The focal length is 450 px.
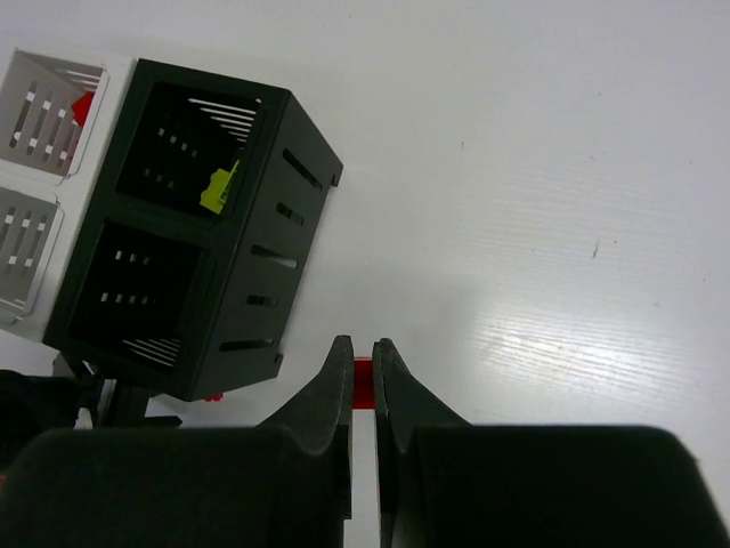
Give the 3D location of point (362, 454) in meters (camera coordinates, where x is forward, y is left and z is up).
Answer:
(0.099, 0.002, -0.039)

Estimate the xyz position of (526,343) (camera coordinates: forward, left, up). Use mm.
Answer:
(345, -118, -49)

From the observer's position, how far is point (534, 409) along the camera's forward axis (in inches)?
13.33

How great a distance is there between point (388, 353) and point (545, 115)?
1.018 feet

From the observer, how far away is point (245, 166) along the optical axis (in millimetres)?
259

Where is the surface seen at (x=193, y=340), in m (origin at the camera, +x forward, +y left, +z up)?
(0.253, 0.102, -0.035)

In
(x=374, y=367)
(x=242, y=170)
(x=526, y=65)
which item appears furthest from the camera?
(x=526, y=65)

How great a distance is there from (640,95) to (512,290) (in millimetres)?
183

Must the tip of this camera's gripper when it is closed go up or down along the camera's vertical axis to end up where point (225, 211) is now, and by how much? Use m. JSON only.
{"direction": "up", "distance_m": 0.060}

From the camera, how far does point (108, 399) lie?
25.8 centimetres

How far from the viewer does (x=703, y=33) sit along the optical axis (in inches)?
13.53

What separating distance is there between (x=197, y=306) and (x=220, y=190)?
0.120 metres

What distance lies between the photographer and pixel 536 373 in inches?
13.42

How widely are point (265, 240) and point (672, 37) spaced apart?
1.149 ft

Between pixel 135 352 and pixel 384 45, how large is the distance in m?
0.317

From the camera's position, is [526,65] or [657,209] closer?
[657,209]

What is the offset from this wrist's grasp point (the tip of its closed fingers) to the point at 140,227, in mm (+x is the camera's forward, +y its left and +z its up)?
(119, 137, 53)

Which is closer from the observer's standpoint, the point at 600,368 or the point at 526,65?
the point at 600,368

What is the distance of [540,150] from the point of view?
0.357 meters

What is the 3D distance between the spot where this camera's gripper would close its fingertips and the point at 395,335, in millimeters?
216

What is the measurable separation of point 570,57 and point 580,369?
24.8 cm

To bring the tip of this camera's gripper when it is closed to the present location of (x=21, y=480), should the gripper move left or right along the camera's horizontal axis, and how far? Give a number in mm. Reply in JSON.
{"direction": "left", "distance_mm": 22}

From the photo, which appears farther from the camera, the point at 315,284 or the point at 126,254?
the point at 315,284

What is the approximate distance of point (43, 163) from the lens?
0.337m

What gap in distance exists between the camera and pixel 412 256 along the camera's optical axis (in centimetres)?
36.7

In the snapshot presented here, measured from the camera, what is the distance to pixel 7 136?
0.308 meters

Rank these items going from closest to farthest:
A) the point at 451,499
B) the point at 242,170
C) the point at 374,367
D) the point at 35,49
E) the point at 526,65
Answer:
1. the point at 451,499
2. the point at 374,367
3. the point at 242,170
4. the point at 35,49
5. the point at 526,65
